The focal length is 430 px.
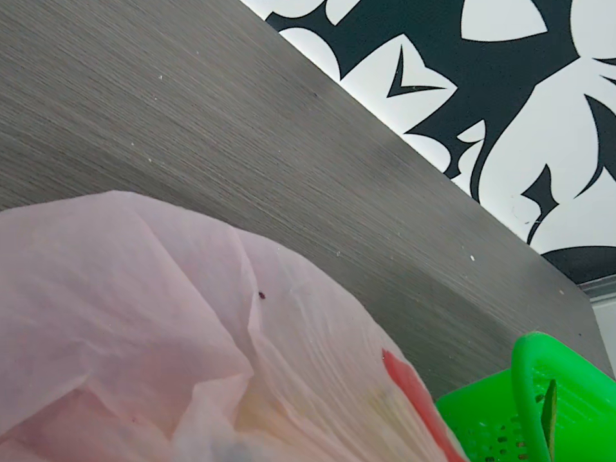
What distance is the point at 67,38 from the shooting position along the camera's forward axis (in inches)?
10.44

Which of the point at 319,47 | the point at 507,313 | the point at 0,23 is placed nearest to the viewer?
the point at 0,23

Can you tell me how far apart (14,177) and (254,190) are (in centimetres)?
18.1

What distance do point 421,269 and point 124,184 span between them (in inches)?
13.15

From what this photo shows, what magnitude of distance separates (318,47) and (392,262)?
0.249m

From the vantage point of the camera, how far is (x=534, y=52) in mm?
548

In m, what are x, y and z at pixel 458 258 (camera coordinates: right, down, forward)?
(0.172, 0.031, 0.567)

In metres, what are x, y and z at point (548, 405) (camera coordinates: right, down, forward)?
(0.187, 0.131, 0.397)

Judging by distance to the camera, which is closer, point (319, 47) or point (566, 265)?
point (319, 47)

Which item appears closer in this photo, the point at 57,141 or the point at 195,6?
the point at 57,141

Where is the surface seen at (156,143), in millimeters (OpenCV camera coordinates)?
(-108, -59, 291)

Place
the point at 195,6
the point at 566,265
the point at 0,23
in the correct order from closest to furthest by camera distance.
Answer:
the point at 0,23 < the point at 195,6 < the point at 566,265

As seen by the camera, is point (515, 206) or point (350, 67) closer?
point (350, 67)

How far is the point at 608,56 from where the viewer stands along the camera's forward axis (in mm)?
558

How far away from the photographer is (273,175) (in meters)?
0.373

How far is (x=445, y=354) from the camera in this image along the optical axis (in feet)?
1.513

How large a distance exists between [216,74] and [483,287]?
405 mm

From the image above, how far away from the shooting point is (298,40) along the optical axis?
0.509 metres

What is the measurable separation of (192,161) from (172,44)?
0.338 feet

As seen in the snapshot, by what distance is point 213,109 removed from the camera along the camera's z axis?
347mm

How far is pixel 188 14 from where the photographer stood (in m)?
0.367

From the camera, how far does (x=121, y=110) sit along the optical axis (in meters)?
0.278

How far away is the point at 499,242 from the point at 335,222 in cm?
36.3
